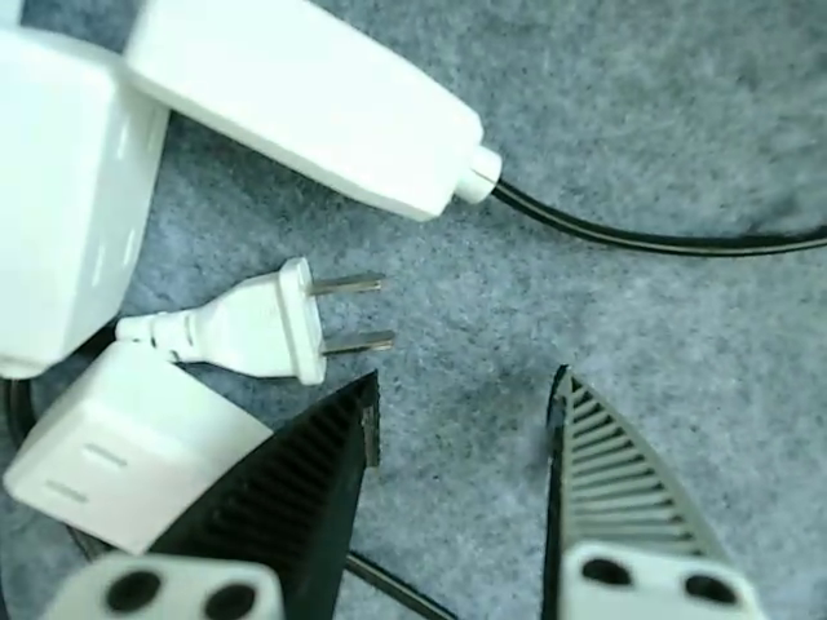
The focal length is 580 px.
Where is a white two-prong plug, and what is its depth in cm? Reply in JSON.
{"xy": [246, 330], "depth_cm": 12.4}
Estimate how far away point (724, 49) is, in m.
0.12
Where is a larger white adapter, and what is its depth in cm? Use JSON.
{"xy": [310, 110], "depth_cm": 9.2}
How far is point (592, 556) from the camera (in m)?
0.08
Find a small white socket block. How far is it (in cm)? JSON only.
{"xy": [110, 446], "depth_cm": 11.2}
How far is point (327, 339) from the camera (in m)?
0.14
